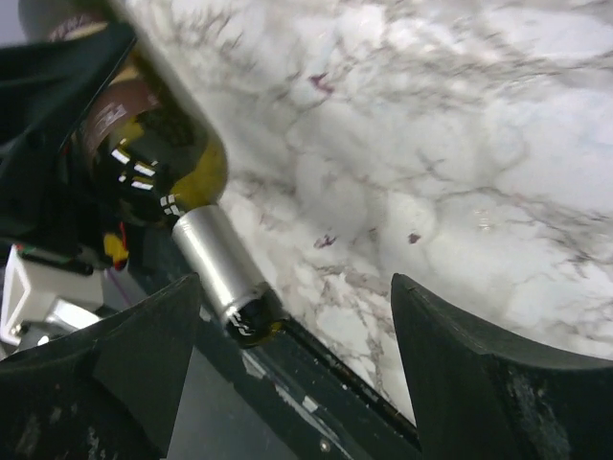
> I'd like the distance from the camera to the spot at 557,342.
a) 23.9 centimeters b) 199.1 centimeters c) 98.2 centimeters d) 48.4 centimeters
a) 23.9 centimeters
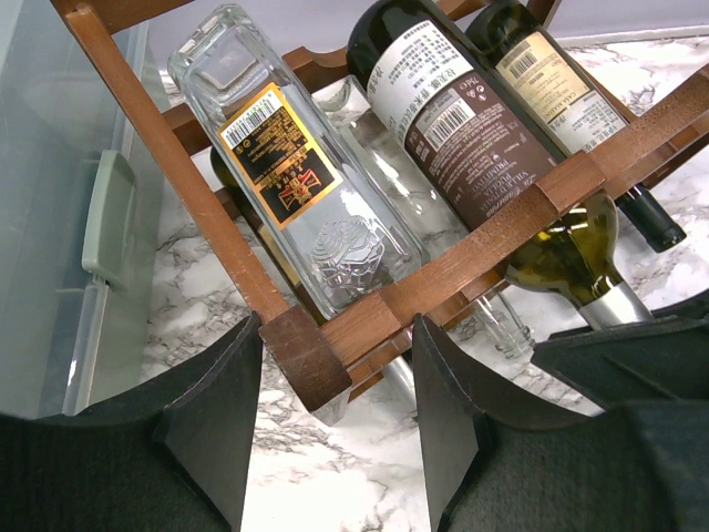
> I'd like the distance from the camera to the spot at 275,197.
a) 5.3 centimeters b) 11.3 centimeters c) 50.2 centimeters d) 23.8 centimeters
d) 23.8 centimeters
